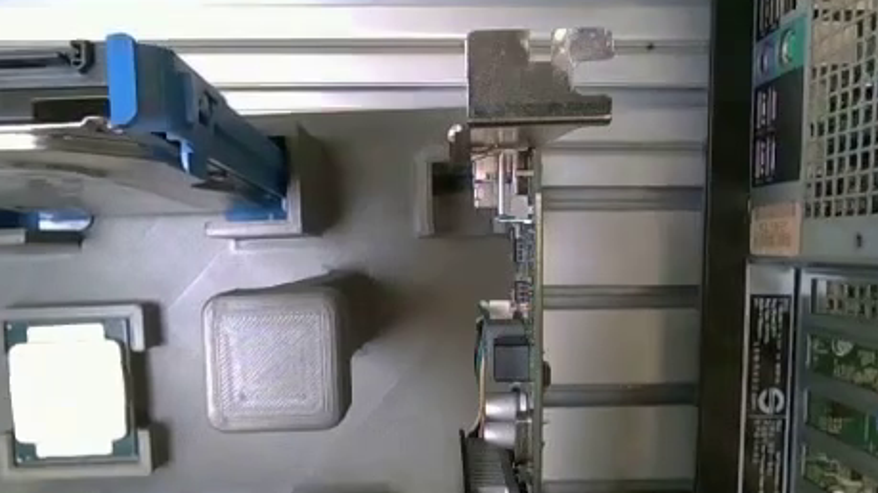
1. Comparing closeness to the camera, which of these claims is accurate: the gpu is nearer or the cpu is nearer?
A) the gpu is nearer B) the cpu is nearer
A)
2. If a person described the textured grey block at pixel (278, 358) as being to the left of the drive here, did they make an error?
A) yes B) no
A)
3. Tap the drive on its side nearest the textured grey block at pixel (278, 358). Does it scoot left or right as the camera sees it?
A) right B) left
B)
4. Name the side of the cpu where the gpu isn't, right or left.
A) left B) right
A)
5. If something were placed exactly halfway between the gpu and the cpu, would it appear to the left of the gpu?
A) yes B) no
A)
